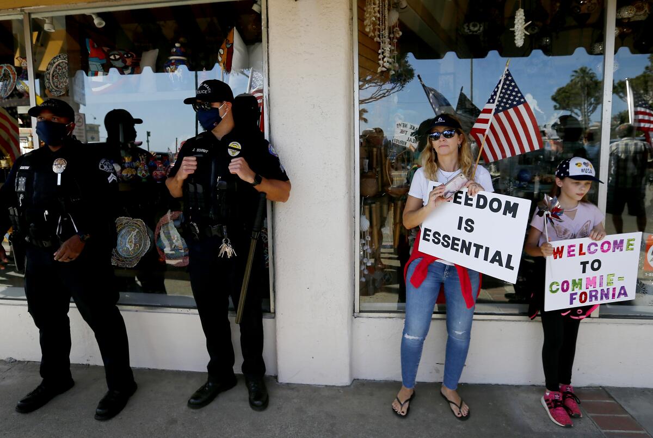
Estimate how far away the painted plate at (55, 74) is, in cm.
408.6
